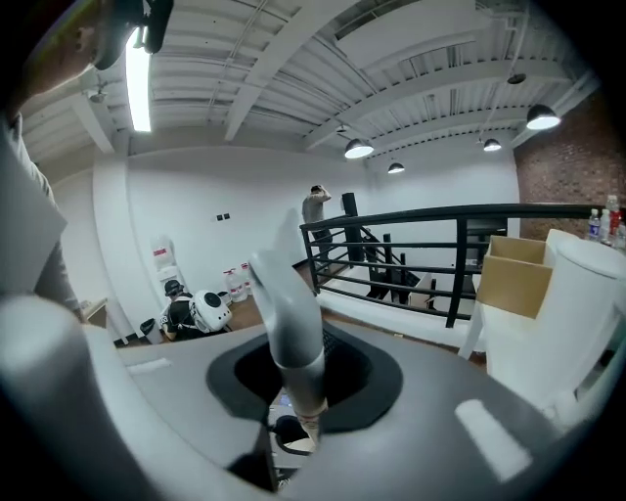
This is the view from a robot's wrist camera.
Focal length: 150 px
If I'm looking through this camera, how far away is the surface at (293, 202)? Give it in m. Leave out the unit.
3.10
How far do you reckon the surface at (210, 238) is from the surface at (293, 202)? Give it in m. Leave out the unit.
1.79
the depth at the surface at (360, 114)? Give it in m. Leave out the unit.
2.05
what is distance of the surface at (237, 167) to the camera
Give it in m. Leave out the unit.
2.25
